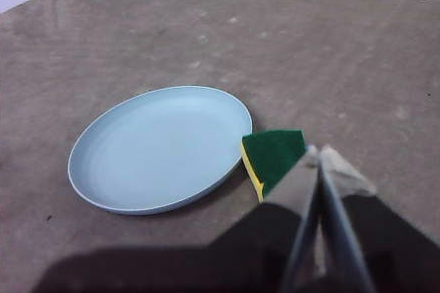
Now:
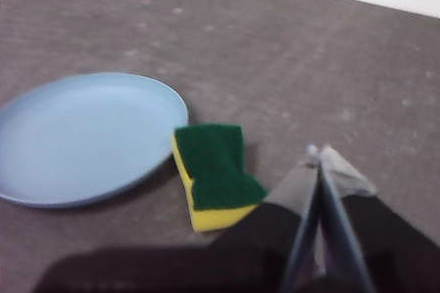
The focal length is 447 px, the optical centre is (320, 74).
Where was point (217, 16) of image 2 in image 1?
[270, 22]
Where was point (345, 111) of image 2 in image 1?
[400, 109]
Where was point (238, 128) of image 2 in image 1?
[299, 132]
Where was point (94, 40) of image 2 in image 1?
[161, 54]
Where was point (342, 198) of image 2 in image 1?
on the gripper
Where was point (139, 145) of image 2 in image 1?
[211, 152]
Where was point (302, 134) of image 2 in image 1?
[359, 134]
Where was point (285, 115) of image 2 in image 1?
[341, 116]
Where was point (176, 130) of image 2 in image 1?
[244, 137]
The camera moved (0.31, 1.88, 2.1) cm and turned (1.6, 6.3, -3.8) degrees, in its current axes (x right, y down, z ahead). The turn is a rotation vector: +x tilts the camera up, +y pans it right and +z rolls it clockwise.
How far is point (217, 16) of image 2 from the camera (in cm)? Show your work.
Match in image 1: (270, 22)
Lens distortion: small
Corrected for the turn = (270, 22) rotated by (-1.6, -6.3, 3.8) degrees = (223, 29)
Disparity in y = 29 − 16 = 13 px
Pixels from centre = 29 − 74 = -45 px
Depth = (focal length × move down − pixels from centre × move ahead) / disparity = (447 × 1.88 − (-45) × 2.1) / 13 = (840.36 − (-94.5)) / 13 = 934.86 / 13 = 71.9 cm
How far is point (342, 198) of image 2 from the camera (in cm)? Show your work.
Match in image 1: it moves with the camera, so can't triangulate
Estimated depth ≈ 9.7 cm
